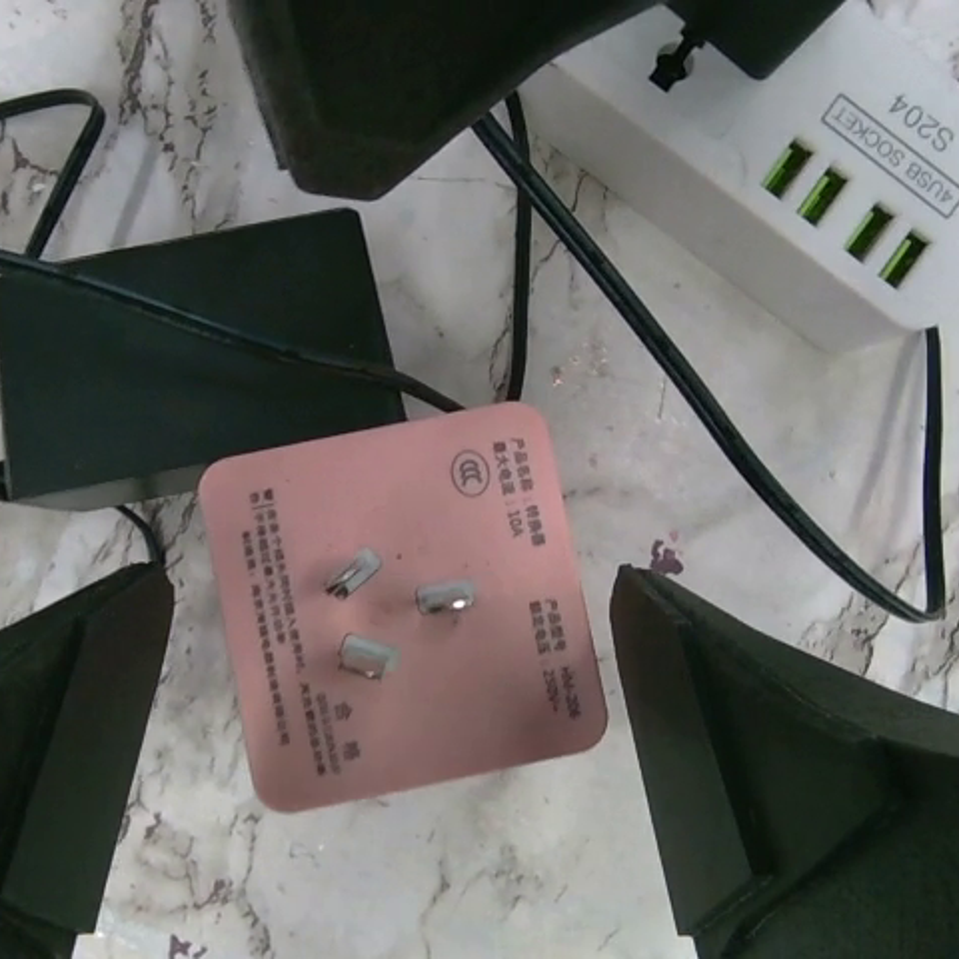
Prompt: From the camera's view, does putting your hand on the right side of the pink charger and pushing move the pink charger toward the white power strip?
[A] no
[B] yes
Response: [A]

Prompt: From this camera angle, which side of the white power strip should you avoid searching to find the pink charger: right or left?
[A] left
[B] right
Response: [B]

